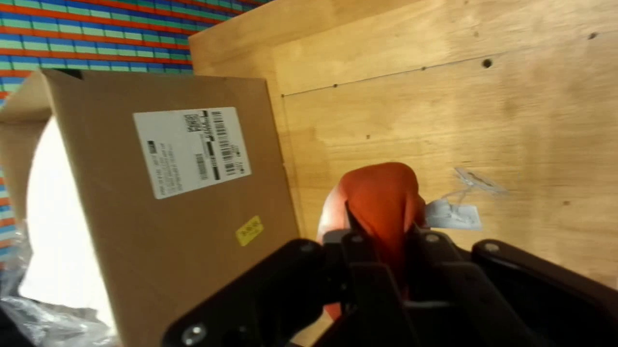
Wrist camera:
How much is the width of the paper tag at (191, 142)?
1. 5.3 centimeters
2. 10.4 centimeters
2.
